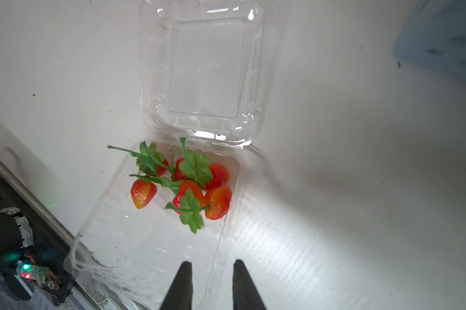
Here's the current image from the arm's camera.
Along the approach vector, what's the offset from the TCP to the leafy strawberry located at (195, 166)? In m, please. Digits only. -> 0.069
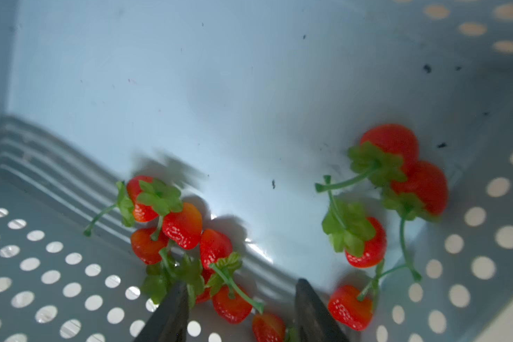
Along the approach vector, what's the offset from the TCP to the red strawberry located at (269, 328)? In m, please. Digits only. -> 0.025
